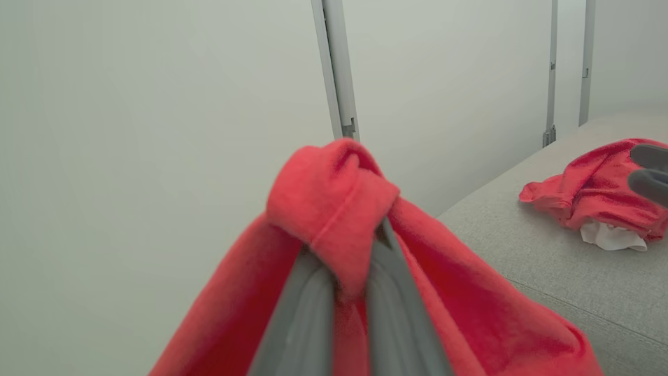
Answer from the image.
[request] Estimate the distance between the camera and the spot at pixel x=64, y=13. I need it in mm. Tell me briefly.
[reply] Around 446 millimeters.
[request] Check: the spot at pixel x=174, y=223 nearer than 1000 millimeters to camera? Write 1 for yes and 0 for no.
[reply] 1
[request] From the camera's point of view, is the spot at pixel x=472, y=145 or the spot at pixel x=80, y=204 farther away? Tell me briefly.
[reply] That would be the spot at pixel x=472, y=145.
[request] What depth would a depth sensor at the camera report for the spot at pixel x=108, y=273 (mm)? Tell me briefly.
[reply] 545 millimeters from the camera.
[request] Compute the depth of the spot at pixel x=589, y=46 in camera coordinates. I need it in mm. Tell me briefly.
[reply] The depth is 1175 millimeters.
